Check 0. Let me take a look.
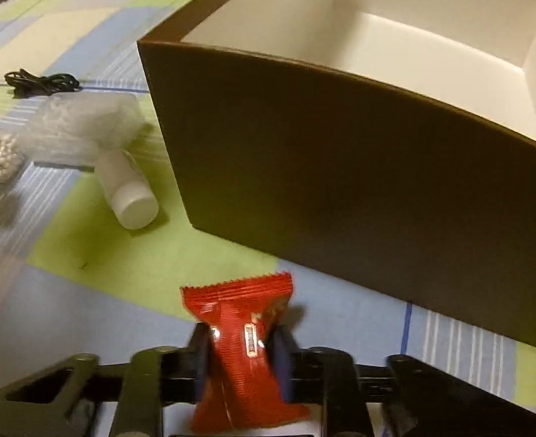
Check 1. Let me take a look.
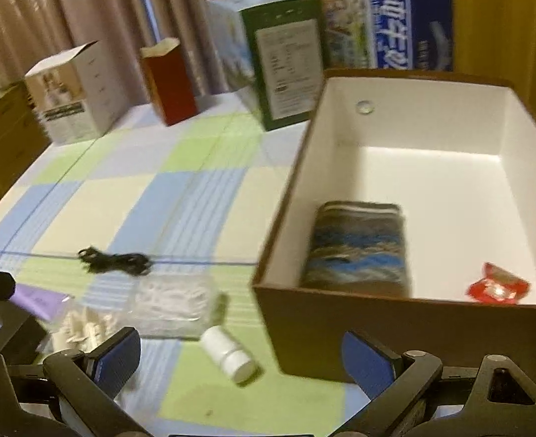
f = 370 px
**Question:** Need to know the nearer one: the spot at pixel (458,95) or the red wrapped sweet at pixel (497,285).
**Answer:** The red wrapped sweet at pixel (497,285)

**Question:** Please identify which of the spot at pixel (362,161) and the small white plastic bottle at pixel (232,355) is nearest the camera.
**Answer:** The small white plastic bottle at pixel (232,355)

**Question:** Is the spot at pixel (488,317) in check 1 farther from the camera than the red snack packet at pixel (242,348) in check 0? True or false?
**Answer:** True

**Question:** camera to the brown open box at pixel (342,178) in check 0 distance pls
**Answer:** 13.2cm

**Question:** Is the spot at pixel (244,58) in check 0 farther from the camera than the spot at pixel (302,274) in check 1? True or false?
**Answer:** False

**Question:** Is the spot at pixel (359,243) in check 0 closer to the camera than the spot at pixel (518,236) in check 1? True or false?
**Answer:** True

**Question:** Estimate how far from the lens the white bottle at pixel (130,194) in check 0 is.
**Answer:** 19.2cm

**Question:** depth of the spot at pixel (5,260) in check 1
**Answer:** 45.8cm

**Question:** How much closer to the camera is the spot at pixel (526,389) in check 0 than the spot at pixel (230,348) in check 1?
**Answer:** 13.0cm

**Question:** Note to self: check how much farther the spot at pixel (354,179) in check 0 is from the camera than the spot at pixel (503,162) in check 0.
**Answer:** 3.3cm

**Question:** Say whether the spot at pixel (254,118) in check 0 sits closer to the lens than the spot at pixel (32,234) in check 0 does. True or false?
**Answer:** True

